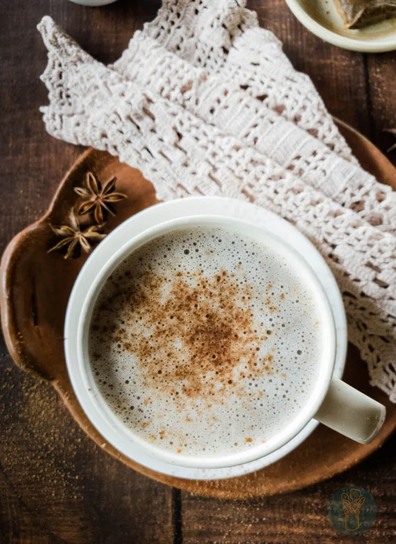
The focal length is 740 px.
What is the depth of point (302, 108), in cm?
29.2
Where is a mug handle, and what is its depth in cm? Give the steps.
Location: (351, 412)
Opposite edges: (325, 397), (379, 430)
Apparent span = sqrt((379 - 325)**2 + (430 - 397)**2) = 63 px
Real span ~ 2.2 cm
Distance = focal length * real span / apparent span = 740 * 2.2 / 63 = 25.8 cm
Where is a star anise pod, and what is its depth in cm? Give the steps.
Location: (76, 236)
Opposite edges: (48, 249), (104, 234)
Apparent span = sqrt((104 - 48)**2 + (249 - 234)**2) = 58 px
Real span ~ 2.3 cm
Distance = focal length * real span / apparent span = 740 * 2.3 / 58 = 29.3 cm
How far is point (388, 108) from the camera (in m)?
0.315
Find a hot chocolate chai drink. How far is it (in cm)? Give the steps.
Location: (205, 342)
Opposite edges: (89, 332), (319, 350)
Apparent span = sqrt((319 - 89)**2 + (350 - 332)**2) = 231 px
Real span ~ 8.4 cm
Distance = focal length * real span / apparent span = 740 * 8.4 / 231 = 26.9 cm
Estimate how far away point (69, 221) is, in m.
0.302
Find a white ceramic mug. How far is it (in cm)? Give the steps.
Location: (326, 389)
Opposite edges: (75, 282), (385, 410)
Apparent span = sqrt((385 - 75)**2 + (410 - 282)**2) = 335 px
Real span ~ 11.7 cm
Distance = focal length * real span / apparent span = 740 * 11.7 / 335 = 25.8 cm
